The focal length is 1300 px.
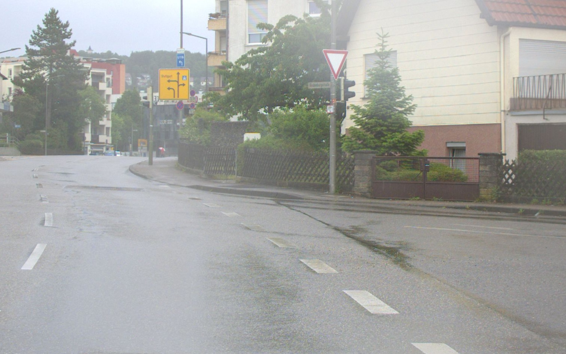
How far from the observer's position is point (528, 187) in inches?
1123

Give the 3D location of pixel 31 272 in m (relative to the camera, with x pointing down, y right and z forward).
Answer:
(0.99, -2.62, 13.49)

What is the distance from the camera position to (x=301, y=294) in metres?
12.2

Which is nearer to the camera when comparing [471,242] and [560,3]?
[471,242]

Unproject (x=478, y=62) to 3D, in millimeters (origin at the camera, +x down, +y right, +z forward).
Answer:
(-2955, 5096, 33803)

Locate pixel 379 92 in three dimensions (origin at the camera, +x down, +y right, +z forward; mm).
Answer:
(-2460, 2842, 38088)

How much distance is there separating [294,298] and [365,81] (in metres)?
27.1

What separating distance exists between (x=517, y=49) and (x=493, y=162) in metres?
4.86

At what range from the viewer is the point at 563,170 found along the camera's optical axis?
28431 mm

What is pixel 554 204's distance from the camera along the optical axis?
91.9 feet

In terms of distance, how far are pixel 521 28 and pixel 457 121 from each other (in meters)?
3.35

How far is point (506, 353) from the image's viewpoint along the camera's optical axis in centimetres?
943

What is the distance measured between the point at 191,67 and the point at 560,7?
30.9 m

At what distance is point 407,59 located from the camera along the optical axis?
3686cm

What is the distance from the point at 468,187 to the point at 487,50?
5.41 m

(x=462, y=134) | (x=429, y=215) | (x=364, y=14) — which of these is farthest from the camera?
(x=364, y=14)

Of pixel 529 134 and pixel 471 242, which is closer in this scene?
pixel 471 242

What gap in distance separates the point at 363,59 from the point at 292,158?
20.2ft

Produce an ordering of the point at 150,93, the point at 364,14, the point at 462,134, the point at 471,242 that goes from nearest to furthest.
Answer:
the point at 471,242 → the point at 462,134 → the point at 364,14 → the point at 150,93

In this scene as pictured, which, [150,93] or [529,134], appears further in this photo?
[150,93]

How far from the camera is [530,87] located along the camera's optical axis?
32.7 meters

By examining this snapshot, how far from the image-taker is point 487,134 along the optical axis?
33542 millimetres

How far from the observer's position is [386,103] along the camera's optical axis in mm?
31885
